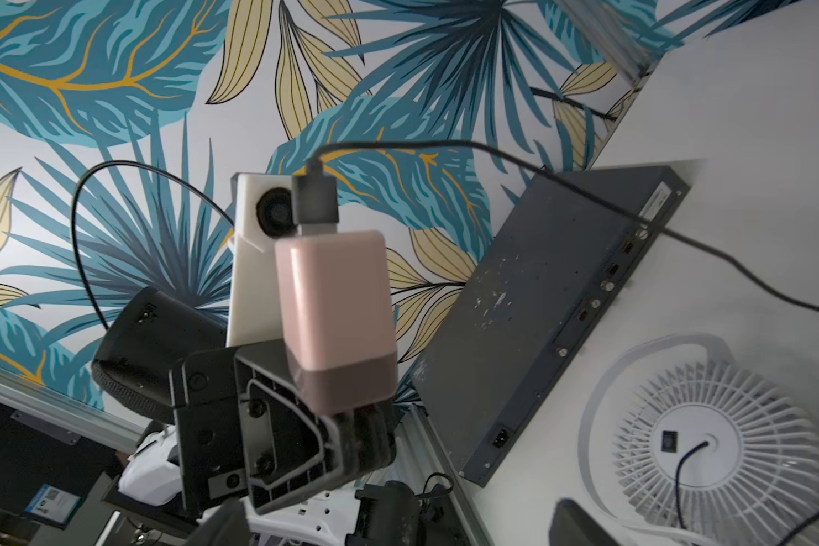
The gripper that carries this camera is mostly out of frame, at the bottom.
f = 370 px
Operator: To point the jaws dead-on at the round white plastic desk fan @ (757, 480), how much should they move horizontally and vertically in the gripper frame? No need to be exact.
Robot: 0.22 meters to the right, 0.11 meters down
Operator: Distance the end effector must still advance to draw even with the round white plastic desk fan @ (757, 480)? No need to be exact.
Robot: 0.10 meters
